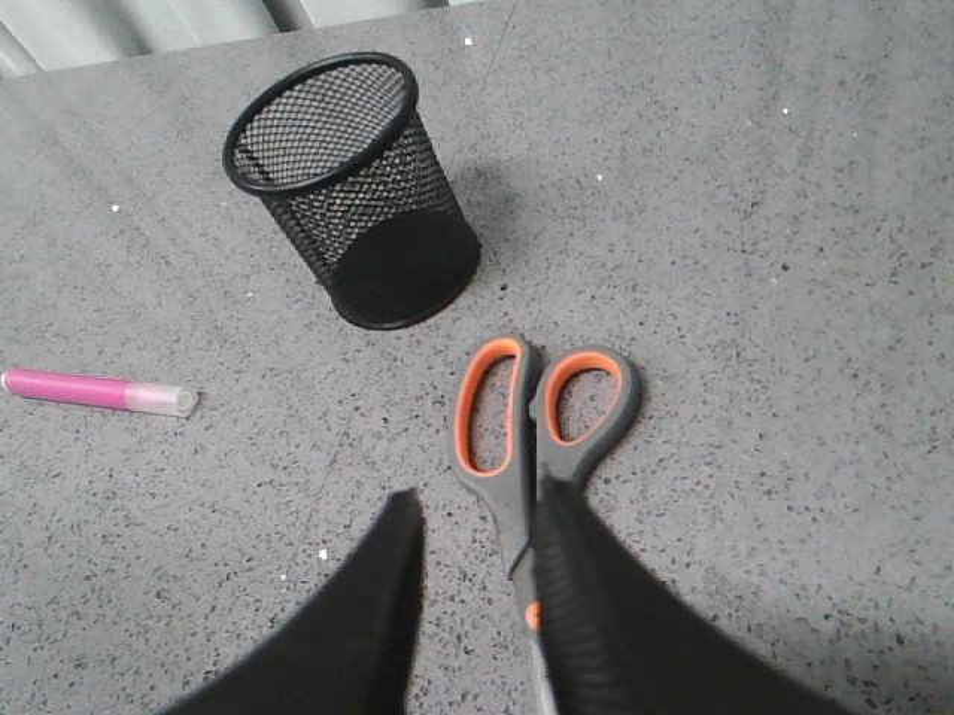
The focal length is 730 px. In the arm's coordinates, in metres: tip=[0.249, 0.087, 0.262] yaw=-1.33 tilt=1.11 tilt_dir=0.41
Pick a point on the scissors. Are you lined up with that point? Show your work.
Scissors: at (504, 487)
Going straight down, the gripper lands: below the picture
Offset right in the picture ≈ -0.036 m
Offset up in the picture ≈ 0.087 m
Picture right, in the arm's axes = (cos(yaw), sin(yaw)) = (cos(-1.33), sin(-1.33)) = (0.238, -0.971)
Picture up, in the arm's axes = (-sin(yaw), cos(yaw)) = (0.971, 0.238)
Move = offset right * picture right + offset up * picture up = -0.036 * (0.238, -0.971) + 0.087 * (0.971, 0.238) = (0.076, 0.056) m
Target = tip + move = (0.249, 0.087) + (0.076, 0.056) = (0.325, 0.143) m
Length of the move = sqrt(0.076^2 + 0.056^2) = 0.094 m
Lined up (within 0.02 m)? 0.094 >= 0.02, so no
